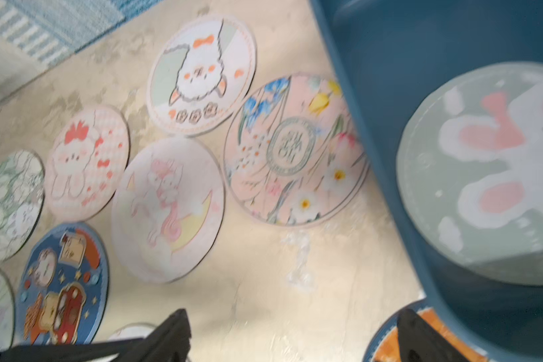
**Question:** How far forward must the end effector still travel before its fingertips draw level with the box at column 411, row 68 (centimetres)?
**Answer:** 20.3 centimetres or so.

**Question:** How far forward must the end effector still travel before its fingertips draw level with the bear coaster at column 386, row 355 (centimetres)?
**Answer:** 5.8 centimetres or so.

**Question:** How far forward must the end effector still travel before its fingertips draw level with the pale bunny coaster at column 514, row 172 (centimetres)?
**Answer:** 12.1 centimetres or so.

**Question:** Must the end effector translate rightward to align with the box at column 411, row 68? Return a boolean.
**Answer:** true

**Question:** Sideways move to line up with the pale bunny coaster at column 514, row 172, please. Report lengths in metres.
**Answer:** 0.189 metres to the right, approximately.

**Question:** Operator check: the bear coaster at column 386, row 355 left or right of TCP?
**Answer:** Should be right.

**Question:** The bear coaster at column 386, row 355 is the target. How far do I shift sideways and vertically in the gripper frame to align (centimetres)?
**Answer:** It's 8.1 centimetres to the right and 11.8 centimetres down.

